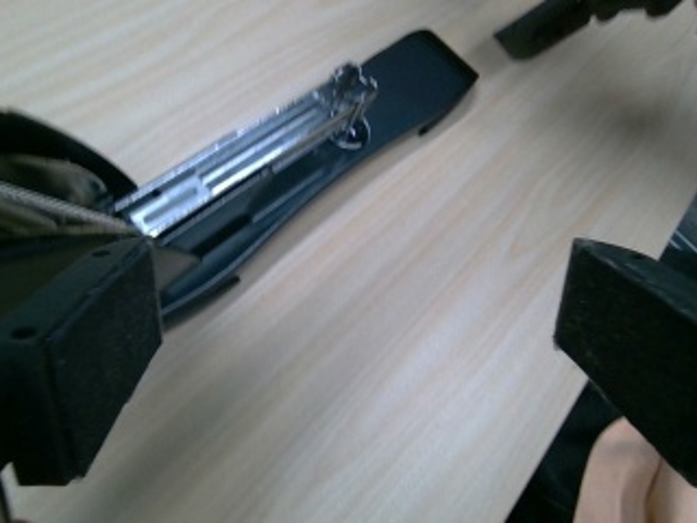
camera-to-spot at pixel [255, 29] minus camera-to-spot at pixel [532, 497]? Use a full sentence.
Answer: The distance from the camera to the spot at pixel [255, 29] minus the distance to the spot at pixel [532, 497] comes out to 4.2 centimeters.
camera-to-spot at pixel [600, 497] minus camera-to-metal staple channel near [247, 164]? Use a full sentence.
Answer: The distance from the camera to the spot at pixel [600, 497] minus the distance to the metal staple channel near [247, 164] comes out to 5.1 centimeters.
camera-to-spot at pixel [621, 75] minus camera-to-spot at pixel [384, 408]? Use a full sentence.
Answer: The distance from the camera to the spot at pixel [621, 75] minus the distance to the spot at pixel [384, 408] comes out to 14.4 centimeters.
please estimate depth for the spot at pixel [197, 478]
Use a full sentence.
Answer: The spot at pixel [197, 478] lies at roughly 16.3 centimeters from the camera.
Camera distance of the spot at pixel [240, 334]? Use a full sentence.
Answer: The distance from the camera to the spot at pixel [240, 334] comes out to 18.8 centimeters.
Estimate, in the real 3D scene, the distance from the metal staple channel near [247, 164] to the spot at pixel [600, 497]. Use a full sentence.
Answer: The 3D distance between the metal staple channel near [247, 164] and the spot at pixel [600, 497] comes to 21.6 centimeters.
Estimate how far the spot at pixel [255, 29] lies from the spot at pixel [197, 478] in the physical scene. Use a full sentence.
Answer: The distance separating the spot at pixel [197, 478] and the spot at pixel [255, 29] is roughly 22.3 centimeters.
